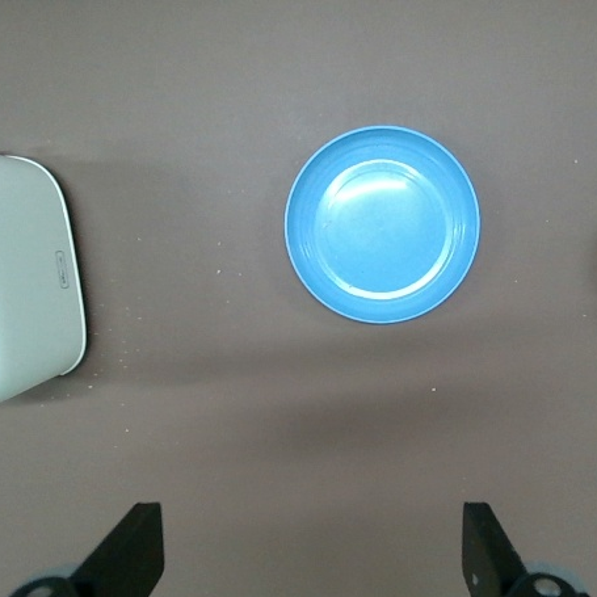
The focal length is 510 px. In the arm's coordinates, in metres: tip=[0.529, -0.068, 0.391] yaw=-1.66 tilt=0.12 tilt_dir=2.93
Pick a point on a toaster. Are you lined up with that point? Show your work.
Toaster: at (1, 276)
Spot straight below the gripper: (342, 304)
Offset right in the picture ~ -0.278 m
Offset up in the picture ~ 0.049 m
Picture right, in the arm's axes = (cos(yaw), sin(yaw)) = (cos(-1.66), sin(-1.66)) = (-0.089, -0.996)
Picture up, in the arm's axes = (-sin(yaw), cos(yaw)) = (0.996, -0.089)
Move = offset right * picture right + offset up * picture up = -0.278 * (-0.089, -0.996) + 0.049 * (0.996, -0.089) = (0.074, 0.273) m
Target = tip + move = (0.529, -0.068) + (0.074, 0.273) = (0.603, 0.205) m
Length of the move = sqrt(0.074**2 + 0.273**2) = 0.283 m
Lined up (within 0.02 m)? 0.283 >= 0.02, so no
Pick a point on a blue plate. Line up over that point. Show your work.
Blue plate: at (381, 223)
Spot straight below the gripper: (342, 304)
Offset right in the picture ~ 0.043 m
Offset up in the picture ~ 0.083 m
Picture right, in the arm's axes = (cos(yaw), sin(yaw)) = (cos(-1.66), sin(-1.66)) = (-0.089, -0.996)
Picture up, in the arm's axes = (-sin(yaw), cos(yaw)) = (0.996, -0.089)
Move = offset right * picture right + offset up * picture up = 0.043 * (-0.089, -0.996) + 0.083 * (0.996, -0.089) = (0.079, -0.050) m
Target = tip + move = (0.529, -0.068) + (0.079, -0.050) = (0.608, -0.118) m
Length of the move = sqrt(0.079**2 + (-0.050)**2) = 0.093 m
Lined up to begin with (within 0.02 m)? 0.093 >= 0.02, so no
